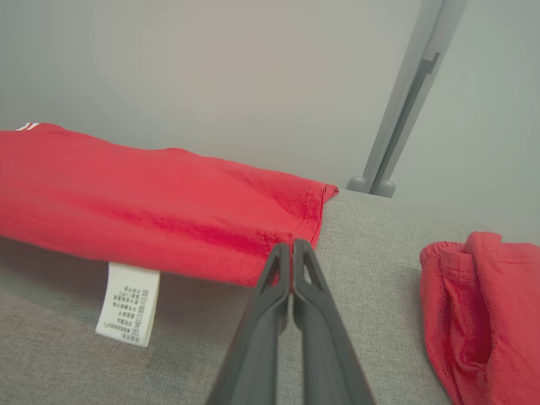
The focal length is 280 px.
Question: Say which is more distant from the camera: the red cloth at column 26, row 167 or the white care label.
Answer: red cloth

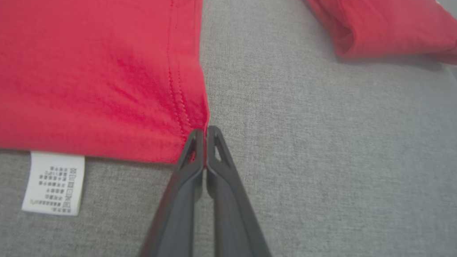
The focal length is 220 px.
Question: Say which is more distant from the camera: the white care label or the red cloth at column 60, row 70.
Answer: red cloth

